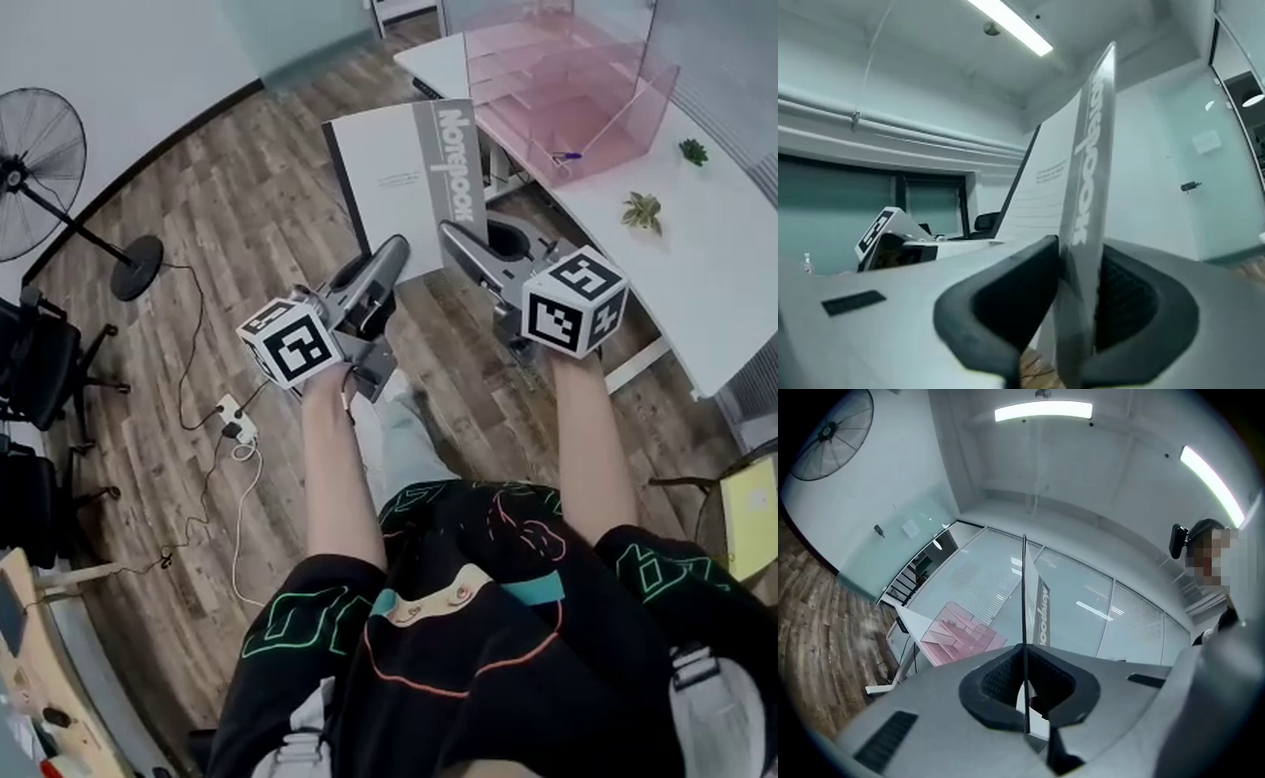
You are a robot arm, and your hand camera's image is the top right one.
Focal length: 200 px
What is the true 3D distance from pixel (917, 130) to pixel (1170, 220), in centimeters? 289.4
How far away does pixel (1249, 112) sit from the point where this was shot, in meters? 1.548
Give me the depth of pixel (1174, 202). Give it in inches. 72.7
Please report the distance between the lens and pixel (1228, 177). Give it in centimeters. 140.8
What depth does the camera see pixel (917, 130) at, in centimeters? 193.8
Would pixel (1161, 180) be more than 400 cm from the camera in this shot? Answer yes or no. no
